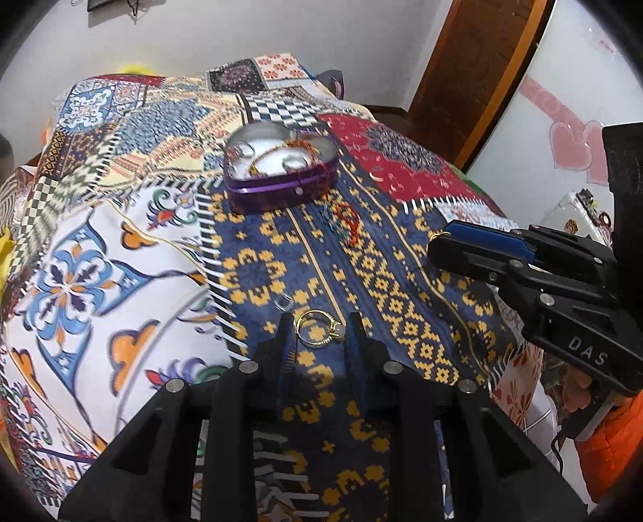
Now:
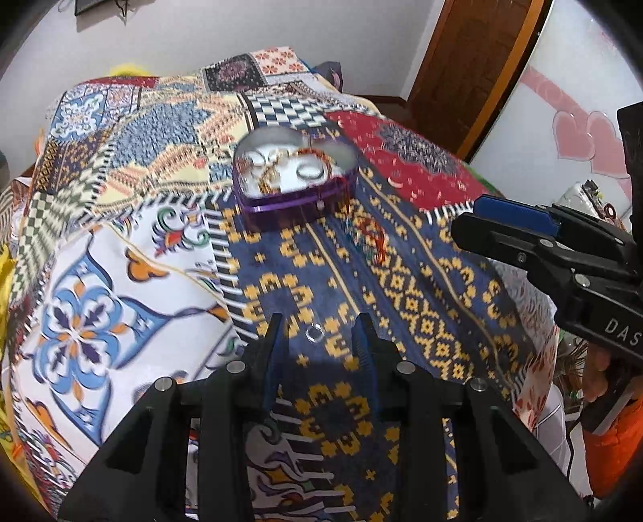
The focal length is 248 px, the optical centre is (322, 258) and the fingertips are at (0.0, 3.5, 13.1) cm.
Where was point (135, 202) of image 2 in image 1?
[134, 184]
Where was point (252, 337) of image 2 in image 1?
[225, 302]
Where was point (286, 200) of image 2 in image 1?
[269, 183]
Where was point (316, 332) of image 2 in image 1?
[285, 302]
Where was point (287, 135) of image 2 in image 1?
[276, 130]
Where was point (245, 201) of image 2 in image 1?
[232, 184]
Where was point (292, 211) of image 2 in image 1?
[274, 195]
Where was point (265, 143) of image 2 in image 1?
[256, 137]
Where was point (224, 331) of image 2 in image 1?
[199, 292]
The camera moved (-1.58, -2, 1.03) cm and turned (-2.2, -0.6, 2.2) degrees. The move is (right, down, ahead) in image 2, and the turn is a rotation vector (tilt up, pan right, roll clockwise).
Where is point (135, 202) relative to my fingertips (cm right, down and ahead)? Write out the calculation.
In image 1: (134, 184)
Lens distortion: too large to triangulate
Depth by eye ≈ 15.3 cm
Right of the camera ≈ -15.0 cm
Down from the camera ≈ -4.6 cm
From the fingertips = (right, down, depth) - fingertips = (-15.0, -4.6, 15.3) - (0.0, 3.5, 13.1) = (-15.0, -8.1, 2.2) cm
Between the fingers? no
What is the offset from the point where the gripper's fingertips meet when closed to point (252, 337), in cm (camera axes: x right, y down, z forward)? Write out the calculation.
In image 1: (225, 302)
Lens distortion: small
Without the rotation = (225, 302) rotated by (2.2, 0.6, -2.2) degrees = (230, 296)
Parallax in y = 296 - 337 = -41 px
Pixels from centre = 296 - 258 = 38 px
Depth = (focal length × move down - pixels from centre × move ahead) / parallax = (248 × (-2) - 38 × 1.03) / (-41) = (-496 - 39.14) / (-41) = -535.14 / (-41) = 13.1 cm
Right of the camera ≈ -3.9 cm
Down from the camera ≈ 4.4 cm
From the fingertips = (right, down, depth) - fingertips = (-3.9, 4.4, 13.1) - (0.0, 3.5, 13.1) = (-3.9, 0.9, 0.0) cm
Between the fingers? maybe
